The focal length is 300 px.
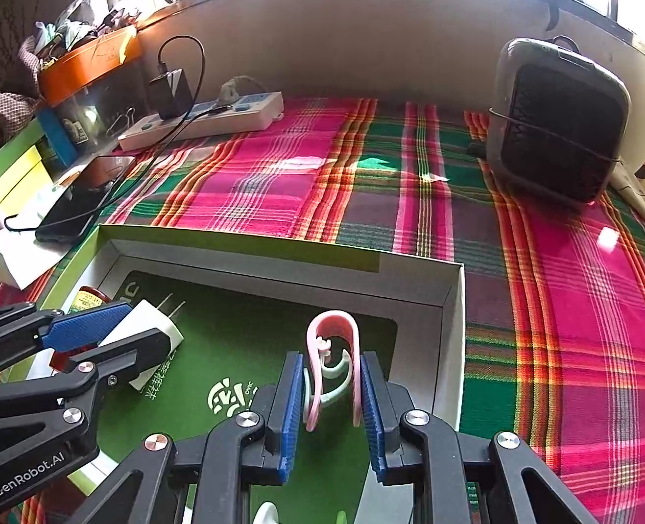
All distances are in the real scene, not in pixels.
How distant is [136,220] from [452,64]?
415mm

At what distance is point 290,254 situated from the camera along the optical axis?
0.483 ft

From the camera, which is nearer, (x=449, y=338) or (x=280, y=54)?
(x=449, y=338)

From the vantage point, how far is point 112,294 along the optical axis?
17.7 centimetres

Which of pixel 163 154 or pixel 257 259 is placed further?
pixel 163 154

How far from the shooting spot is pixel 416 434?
0.068 meters

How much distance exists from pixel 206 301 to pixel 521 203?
24.0 cm

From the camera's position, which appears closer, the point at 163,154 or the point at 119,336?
the point at 119,336

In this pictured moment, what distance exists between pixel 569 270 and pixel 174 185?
0.332 meters

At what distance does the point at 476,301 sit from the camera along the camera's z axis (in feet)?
0.493

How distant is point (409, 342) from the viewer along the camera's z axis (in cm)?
13.6

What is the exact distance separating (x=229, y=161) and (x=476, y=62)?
13.29 inches

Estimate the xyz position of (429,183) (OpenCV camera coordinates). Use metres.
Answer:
(0.084, -0.063, 0.222)

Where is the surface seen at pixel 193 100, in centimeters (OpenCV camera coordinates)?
(-18.6, -23.7, 36.4)

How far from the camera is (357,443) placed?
0.109 metres

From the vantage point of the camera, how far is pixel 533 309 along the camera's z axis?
0.141m

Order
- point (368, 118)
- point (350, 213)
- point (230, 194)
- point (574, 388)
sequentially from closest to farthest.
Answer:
1. point (574, 388)
2. point (350, 213)
3. point (230, 194)
4. point (368, 118)

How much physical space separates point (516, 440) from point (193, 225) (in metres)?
0.231

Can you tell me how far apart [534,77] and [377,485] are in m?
0.264

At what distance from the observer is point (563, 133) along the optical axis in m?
0.155

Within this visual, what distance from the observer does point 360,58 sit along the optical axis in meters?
0.354

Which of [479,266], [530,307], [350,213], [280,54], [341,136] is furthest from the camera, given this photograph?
[280,54]

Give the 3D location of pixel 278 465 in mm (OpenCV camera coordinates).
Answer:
(-11, 51, 63)
